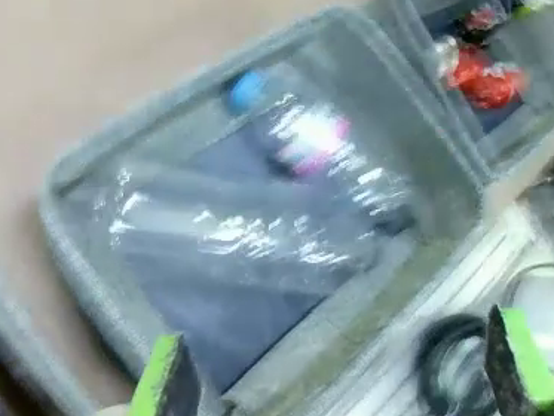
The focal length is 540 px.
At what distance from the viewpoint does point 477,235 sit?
1.340 ft

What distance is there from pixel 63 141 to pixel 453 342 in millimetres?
545

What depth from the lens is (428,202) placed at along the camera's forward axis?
0.483 m

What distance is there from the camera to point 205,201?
427 mm

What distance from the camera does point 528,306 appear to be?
0.731 metres

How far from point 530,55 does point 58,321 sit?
24.98 inches

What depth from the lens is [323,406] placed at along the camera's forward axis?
0.325 m

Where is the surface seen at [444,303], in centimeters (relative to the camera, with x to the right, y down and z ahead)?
(23.0, 13.4, 70.9)

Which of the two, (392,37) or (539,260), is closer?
(392,37)

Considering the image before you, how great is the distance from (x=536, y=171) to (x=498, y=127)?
98mm

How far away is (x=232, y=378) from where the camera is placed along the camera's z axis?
15.73 inches

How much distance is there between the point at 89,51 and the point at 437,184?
12.69 inches

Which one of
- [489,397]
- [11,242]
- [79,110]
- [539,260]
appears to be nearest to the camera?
[11,242]

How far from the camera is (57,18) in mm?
405

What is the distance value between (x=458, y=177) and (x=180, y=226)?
234 millimetres

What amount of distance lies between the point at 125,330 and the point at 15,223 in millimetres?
136

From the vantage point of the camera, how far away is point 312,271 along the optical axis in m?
0.459

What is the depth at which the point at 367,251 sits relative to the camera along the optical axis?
1.603ft

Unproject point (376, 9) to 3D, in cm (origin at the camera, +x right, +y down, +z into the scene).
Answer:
(9.4, -19.1, 48.7)

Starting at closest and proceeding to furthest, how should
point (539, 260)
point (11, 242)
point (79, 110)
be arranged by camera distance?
point (11, 242) → point (79, 110) → point (539, 260)

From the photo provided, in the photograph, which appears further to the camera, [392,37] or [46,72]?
[392,37]

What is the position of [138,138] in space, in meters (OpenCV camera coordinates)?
(-0.099, -0.048, 0.371)

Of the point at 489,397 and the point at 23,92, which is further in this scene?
the point at 489,397
